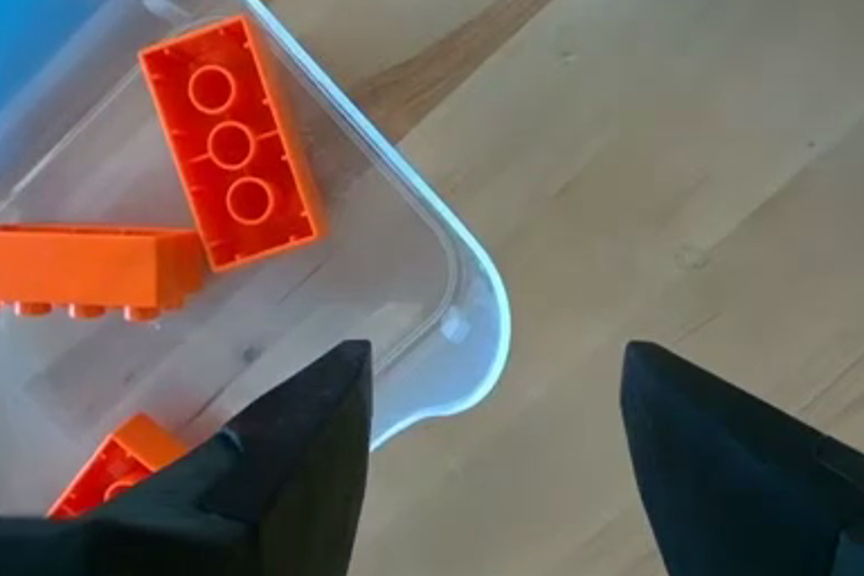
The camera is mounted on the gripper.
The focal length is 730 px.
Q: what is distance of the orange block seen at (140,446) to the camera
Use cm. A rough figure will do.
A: 22 cm
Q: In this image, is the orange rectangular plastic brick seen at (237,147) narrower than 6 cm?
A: yes
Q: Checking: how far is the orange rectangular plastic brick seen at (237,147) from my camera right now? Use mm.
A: 204 mm
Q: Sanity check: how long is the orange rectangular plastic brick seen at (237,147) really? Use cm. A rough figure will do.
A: 6 cm
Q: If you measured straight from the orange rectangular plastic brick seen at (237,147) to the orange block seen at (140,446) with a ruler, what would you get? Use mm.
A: 94 mm
